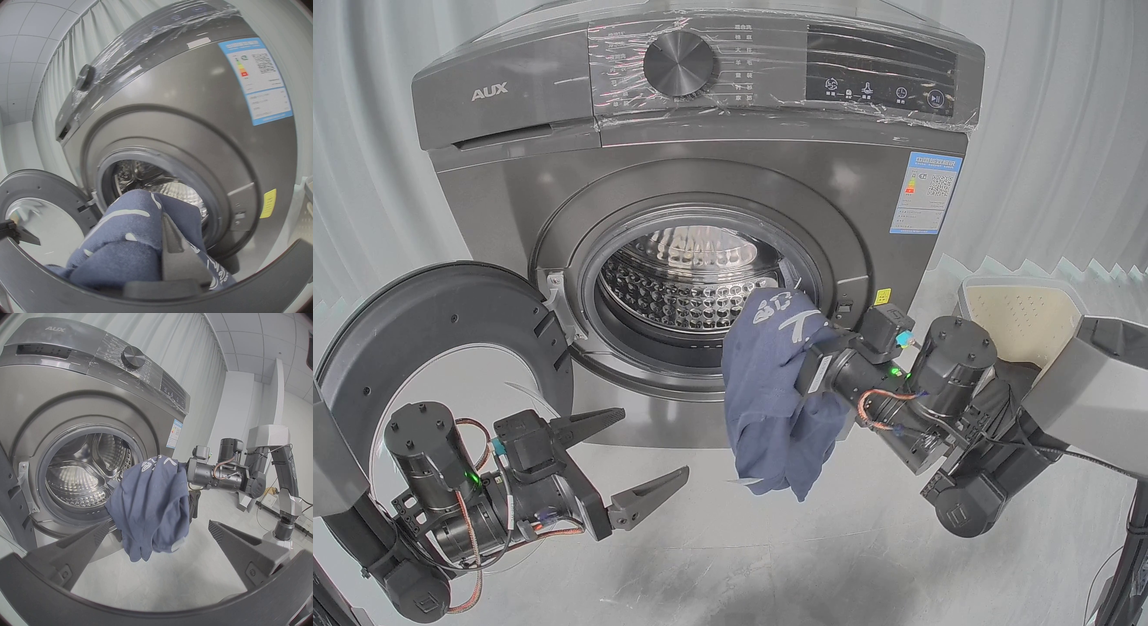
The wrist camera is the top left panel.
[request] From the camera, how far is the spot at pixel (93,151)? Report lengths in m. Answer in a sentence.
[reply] Along the camera's viewing axis, the spot at pixel (93,151) is 0.237 meters out.
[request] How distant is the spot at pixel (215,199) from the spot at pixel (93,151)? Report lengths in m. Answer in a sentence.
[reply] The spot at pixel (93,151) and the spot at pixel (215,199) are 0.274 meters apart.
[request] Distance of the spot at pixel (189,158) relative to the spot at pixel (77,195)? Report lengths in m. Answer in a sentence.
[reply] distance from the spot at pixel (77,195) to the spot at pixel (189,158) is roughly 0.329 meters
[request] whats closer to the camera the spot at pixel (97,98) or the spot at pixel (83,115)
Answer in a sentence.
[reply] Of the spot at pixel (83,115) and the spot at pixel (97,98), the one nearer the lens is the spot at pixel (97,98).
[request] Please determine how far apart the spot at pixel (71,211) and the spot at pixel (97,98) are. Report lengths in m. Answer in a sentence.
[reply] The straight-line distance between the spot at pixel (71,211) and the spot at pixel (97,98) is 0.326 meters.
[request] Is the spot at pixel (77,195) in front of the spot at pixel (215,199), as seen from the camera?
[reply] No
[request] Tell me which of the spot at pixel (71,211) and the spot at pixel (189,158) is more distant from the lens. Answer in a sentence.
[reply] Ranking the spot at pixel (71,211) and the spot at pixel (189,158) by depth, the farther comes out as the spot at pixel (71,211).
